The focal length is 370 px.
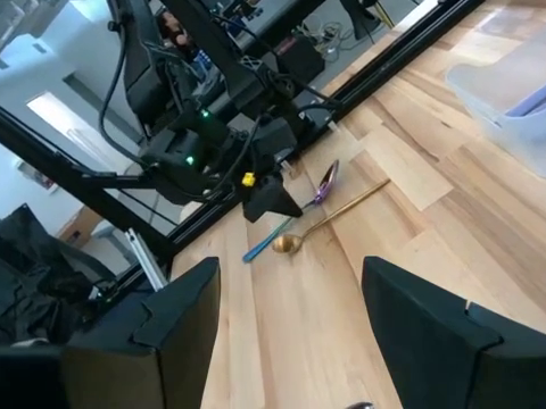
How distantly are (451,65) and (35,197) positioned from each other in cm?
481.4

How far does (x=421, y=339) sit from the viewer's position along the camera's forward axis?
0.252ft

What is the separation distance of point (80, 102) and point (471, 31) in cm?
536.0

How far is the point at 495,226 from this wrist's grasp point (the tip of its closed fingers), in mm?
289

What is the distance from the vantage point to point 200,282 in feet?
0.275

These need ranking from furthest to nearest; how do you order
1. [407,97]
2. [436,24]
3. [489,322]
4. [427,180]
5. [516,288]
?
[436,24]
[407,97]
[427,180]
[516,288]
[489,322]

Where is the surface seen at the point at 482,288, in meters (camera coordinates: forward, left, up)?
(0.301, -0.170, -0.068)

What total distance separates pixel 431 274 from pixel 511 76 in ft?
0.885

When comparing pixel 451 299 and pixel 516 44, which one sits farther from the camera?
pixel 516 44

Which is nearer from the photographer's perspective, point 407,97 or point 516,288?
point 516,288

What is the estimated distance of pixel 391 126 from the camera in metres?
0.540

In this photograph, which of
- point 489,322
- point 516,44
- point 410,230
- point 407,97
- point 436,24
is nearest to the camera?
point 489,322

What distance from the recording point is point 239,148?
46.8 centimetres

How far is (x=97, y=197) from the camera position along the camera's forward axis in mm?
671

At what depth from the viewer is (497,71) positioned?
0.410 metres

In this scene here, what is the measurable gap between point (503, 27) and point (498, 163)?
0.873ft

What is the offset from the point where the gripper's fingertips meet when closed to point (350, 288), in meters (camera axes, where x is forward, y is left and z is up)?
(0.283, -0.075, -0.069)

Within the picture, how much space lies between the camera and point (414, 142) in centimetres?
48.2

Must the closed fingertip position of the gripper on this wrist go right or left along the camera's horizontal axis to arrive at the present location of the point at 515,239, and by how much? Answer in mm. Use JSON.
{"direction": "right", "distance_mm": 194}

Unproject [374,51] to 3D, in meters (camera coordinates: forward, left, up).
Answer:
(0.743, -0.203, 0.306)

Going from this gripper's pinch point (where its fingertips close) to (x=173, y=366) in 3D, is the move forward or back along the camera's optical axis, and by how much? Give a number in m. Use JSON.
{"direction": "back", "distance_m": 0.046}

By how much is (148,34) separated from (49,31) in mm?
5439

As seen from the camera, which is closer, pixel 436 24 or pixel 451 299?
pixel 451 299

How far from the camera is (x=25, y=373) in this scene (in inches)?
1.32

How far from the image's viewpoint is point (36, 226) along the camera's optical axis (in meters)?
1.581

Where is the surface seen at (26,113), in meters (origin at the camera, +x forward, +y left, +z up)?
(4.593, 3.155, 1.172)

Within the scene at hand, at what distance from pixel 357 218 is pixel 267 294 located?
0.151 m
